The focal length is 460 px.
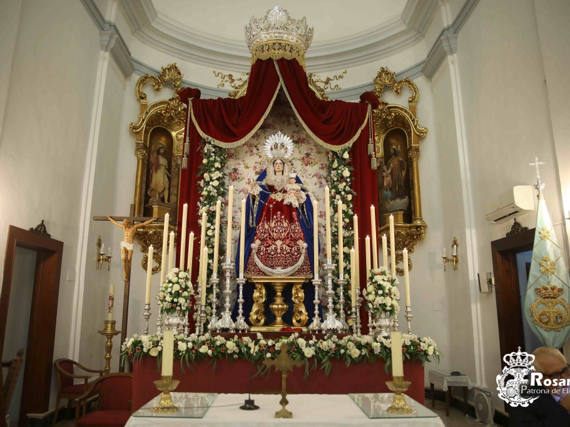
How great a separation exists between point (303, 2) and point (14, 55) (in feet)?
19.2

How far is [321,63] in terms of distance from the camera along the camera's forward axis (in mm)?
8900

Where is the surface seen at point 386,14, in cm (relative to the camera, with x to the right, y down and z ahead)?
(195, -380, 886)

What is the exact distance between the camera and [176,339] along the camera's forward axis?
411 cm

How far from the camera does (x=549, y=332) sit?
427 centimetres

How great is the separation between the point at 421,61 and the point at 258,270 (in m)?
4.73

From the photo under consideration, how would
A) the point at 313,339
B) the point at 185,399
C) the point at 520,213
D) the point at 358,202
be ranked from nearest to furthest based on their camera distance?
1. the point at 185,399
2. the point at 313,339
3. the point at 520,213
4. the point at 358,202

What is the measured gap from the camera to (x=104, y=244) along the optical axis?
7.21 m

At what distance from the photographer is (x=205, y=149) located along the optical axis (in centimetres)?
746

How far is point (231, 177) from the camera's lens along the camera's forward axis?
7.91m

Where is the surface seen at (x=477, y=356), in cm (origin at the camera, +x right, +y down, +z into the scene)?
(255, 190, 617)

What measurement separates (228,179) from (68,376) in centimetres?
383

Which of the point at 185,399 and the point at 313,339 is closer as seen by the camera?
the point at 185,399

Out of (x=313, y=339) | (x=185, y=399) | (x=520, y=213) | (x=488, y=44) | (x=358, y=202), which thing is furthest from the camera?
(x=358, y=202)

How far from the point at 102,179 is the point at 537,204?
5877 mm

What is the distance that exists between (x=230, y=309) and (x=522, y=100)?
4817mm

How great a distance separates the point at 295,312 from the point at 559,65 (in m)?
4.19

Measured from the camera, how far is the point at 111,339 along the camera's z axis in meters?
6.41

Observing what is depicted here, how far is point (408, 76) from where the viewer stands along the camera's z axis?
8.30 meters

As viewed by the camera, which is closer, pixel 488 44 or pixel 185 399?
pixel 185 399

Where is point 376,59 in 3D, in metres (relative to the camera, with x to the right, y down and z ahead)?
(1.71, -2.87, 8.67)

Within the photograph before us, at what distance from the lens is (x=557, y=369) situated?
268cm
